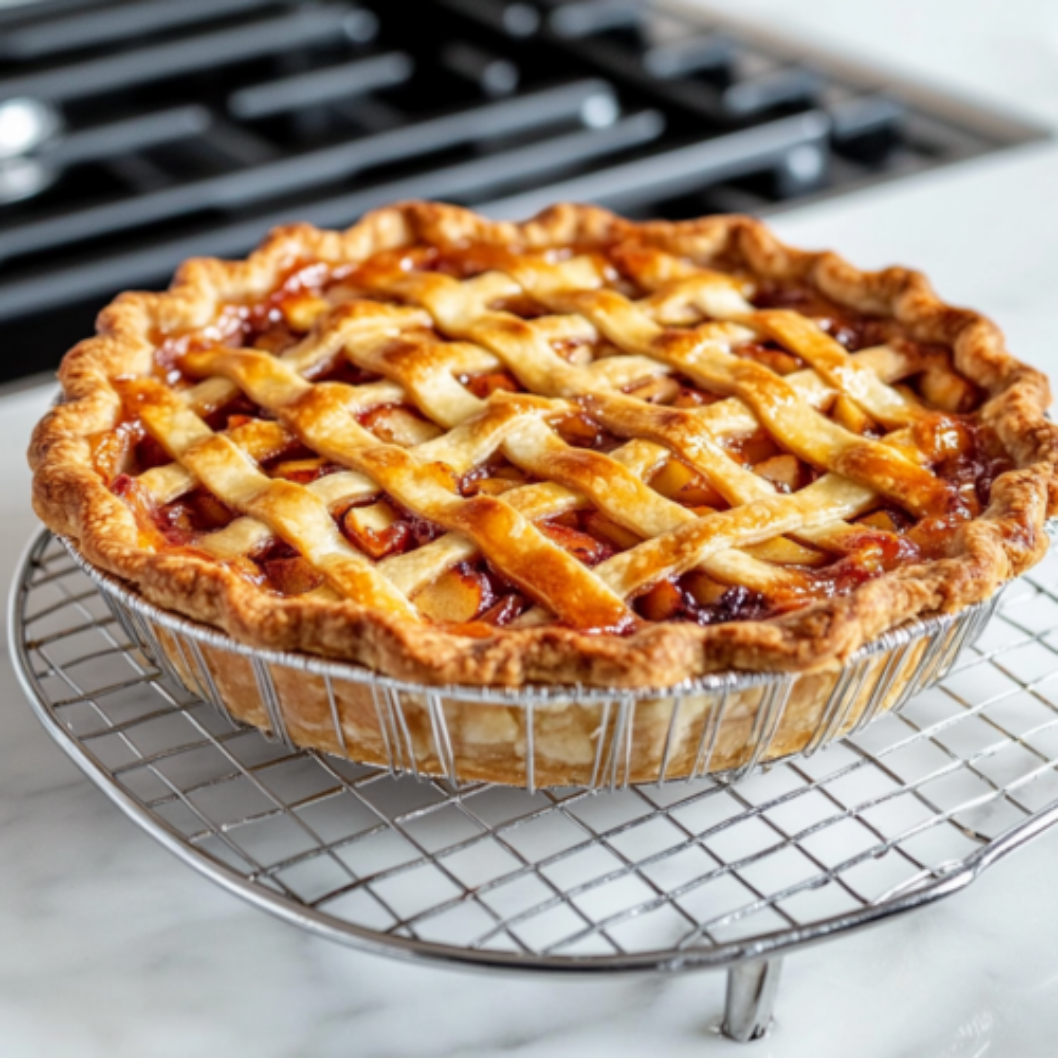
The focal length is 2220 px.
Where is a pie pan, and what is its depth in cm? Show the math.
Position in the image: (542, 709)
Edges: (123, 627), (929, 684)
Size in pixels = sqrt((929 - 123)^2 + (684 - 627)^2) = 808 px
Real size ≈ 19.9 cm
Depth = focal length * real size / size in pixels = 2220 * 19.9 / 808 = 54.7 cm
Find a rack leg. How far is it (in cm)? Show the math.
Position in the image: (750, 999)
Edges: (737, 1042), (764, 959)
Size in pixels = sqrt((764 - 737)^2 + (1042 - 959)^2) = 87 px
Real size ≈ 2.0 cm
Depth = focal length * real size / size in pixels = 2220 * 2.0 / 87 = 51.0 cm
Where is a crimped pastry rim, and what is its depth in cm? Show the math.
Position in the image: (494, 695)
Edges: (75, 561), (970, 618)
Size in pixels = sqrt((970 - 75)^2 + (618 - 561)^2) = 897 px
Real size ≈ 21.1 cm
Depth = focal length * real size / size in pixels = 2220 * 21.1 / 897 = 52.2 cm
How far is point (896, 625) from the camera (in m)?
0.541
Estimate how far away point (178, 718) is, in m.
0.596
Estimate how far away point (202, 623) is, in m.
0.548
